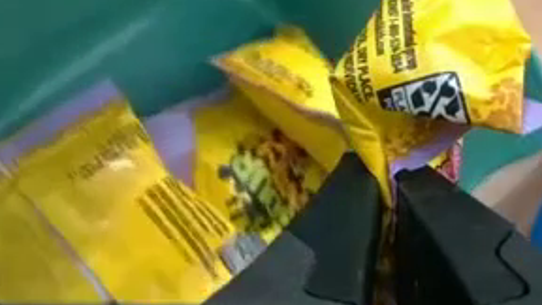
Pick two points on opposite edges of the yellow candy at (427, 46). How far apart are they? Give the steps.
Physical size ≈ 3.3 cm
Endpoints: (334, 95), (512, 4)
Apparent size = √((512 - 334)² + (95 - 4)²) = 200 px
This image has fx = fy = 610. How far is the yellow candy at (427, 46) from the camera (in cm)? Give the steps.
Depth = focal length · physical size / apparent size = 610 · 3.3 / 200 = 10.1 cm
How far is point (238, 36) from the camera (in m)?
0.243
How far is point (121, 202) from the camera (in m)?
0.159
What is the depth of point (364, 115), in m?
0.098
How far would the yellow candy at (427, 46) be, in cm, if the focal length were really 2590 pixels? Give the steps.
Depth = focal length · physical size / apparent size = 2590 · 3.3 / 200 = 42.7 cm
